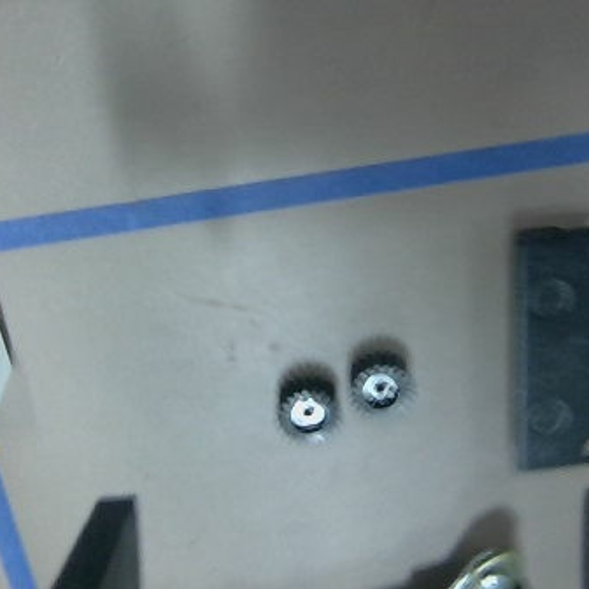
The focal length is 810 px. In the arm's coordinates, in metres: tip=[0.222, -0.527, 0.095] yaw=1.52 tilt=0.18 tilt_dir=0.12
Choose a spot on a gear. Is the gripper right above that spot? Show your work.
Gear: pixel (381, 377)
Spot straight below the gripper: (321, 298)
Offset right in the image ≈ 0.020 m
Offset up in the image ≈ -0.030 m
Image right, in the arm's axes = (cos(yaw), sin(yaw)) = (cos(1.52), sin(1.52)) = (0.051, 0.999)
Image up, in the arm's axes = (-sin(yaw), cos(yaw)) = (-0.999, 0.051)
Move = offset right * image right + offset up * image up = 0.020 * (0.051, 0.999) + (-0.030) * (-0.999, 0.051) = (0.031, 0.018) m
Goal = tip + move = (0.222, -0.527) + (0.031, 0.018) = (0.253, -0.509) m
Distance to move = sqrt(0.031^2 + 0.018^2) = 0.036 m
Lined up (within 0.02 m)? 0.036 >= 0.02, so no
